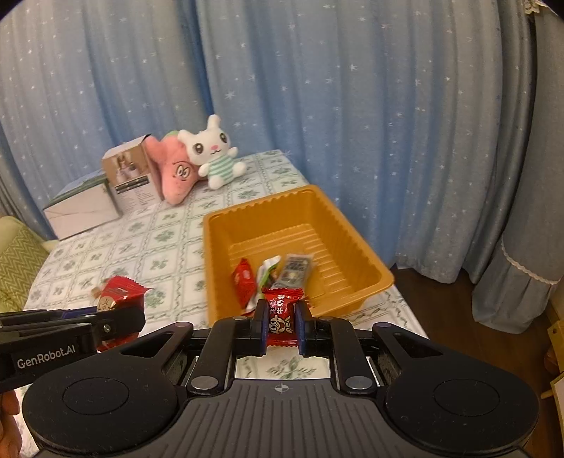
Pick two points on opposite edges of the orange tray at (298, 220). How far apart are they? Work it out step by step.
Real size: about 22.9 cm
Opposite edges: (204, 259), (369, 247)
Apparent size = sqrt((369 - 204)^2 + (259 - 247)^2) = 165 px
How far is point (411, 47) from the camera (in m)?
0.625
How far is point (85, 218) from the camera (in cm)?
63.6
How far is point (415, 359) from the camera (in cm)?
6.2
